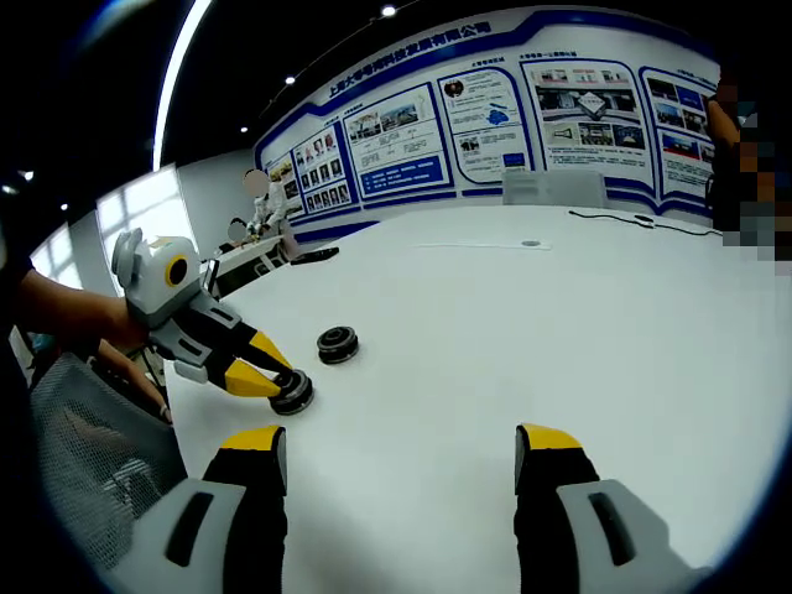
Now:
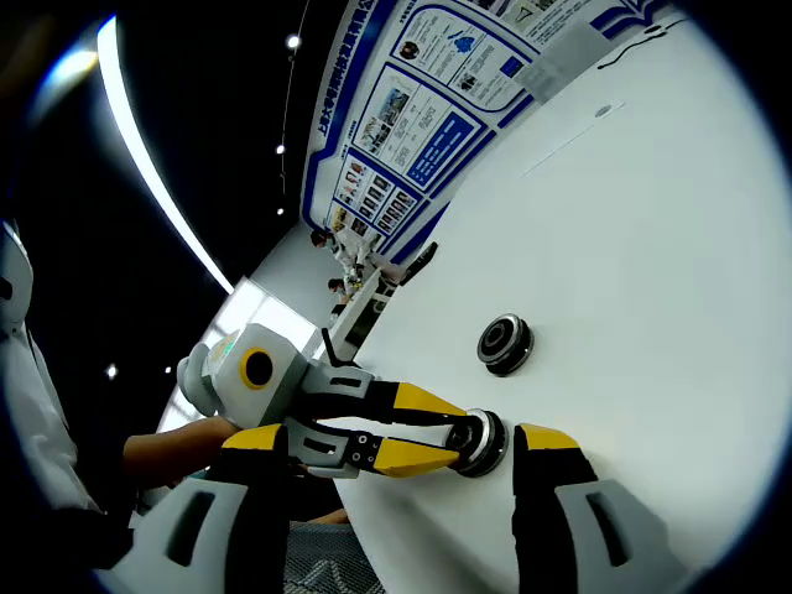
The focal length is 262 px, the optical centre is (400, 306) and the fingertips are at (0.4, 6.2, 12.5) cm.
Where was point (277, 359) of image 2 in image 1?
[189, 272]
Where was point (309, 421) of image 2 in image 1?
[186, 328]
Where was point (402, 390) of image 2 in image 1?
[258, 336]
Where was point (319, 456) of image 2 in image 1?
[188, 354]
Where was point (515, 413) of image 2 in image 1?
[321, 387]
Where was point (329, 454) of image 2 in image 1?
[195, 356]
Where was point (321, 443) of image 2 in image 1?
[191, 346]
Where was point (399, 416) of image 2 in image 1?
[249, 352]
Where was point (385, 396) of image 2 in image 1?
[245, 334]
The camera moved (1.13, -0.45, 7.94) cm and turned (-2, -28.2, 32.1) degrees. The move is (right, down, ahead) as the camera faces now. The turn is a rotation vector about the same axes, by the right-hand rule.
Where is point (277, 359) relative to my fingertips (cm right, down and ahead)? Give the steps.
Match in image 1: (189, 272)
Lens distortion: too large to triangulate
Depth by eye ≈ 16.0 cm
Right of the camera ≈ -8.3 cm
Down from the camera ≈ 3.6 cm
Offset = (right, down, depth) - fingertips = (-8.3, 3.6, 16.0) - (0.4, 6.2, 12.5) = (-8.7, -2.6, 3.5) cm
Between the fingers? no
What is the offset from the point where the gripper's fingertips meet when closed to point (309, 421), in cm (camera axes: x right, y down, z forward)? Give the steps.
Match in image 1: (186, 328)
Lens distortion: too large to triangulate
Depth by eye ≈ 16.9 cm
Right of the camera ≈ -6.6 cm
Down from the camera ≈ 8.3 cm
Offset = (right, down, depth) - fingertips = (-6.6, 8.3, 16.9) - (0.4, 6.2, 12.5) = (-7.0, 2.1, 4.4) cm
Between the fingers? no
